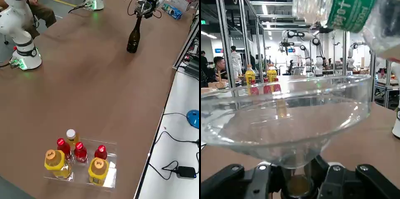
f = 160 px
What left-right shift would put the TCP in line with the funnel at (284,120)?
0.6 centimetres to the left
Operator here: in the gripper camera, should I jog up or down to aim at the funnel at (284,120)?
A. down
B. up
B
What is the distance between the camera and the funnel at (284,120)?
A. 16.2 centimetres
B. 27.7 centimetres
C. 9.4 centimetres
C
